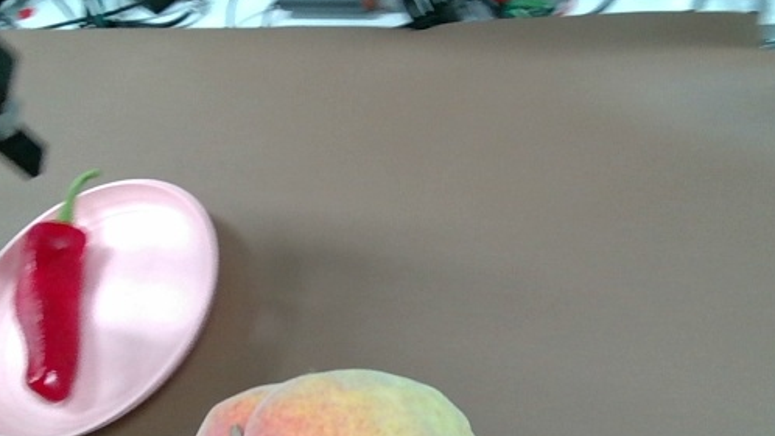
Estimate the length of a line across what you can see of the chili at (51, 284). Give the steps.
Actual size ~ 4.2 cm
Endpoints: (17, 282), (80, 287)
Apparent size = sqrt((80 - 17)**2 + (287 - 282)**2) = 63 px
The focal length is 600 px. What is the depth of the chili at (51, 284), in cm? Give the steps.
Depth = focal length * actual size / apparent size = 600 * 4.2 / 63 = 40.0 cm
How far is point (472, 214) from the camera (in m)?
0.392
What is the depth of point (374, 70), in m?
0.492
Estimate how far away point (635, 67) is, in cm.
42.3
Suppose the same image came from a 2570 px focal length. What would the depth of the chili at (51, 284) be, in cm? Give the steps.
Depth = focal length * actual size / apparent size = 2570 * 4.2 / 63 = 171.3 cm
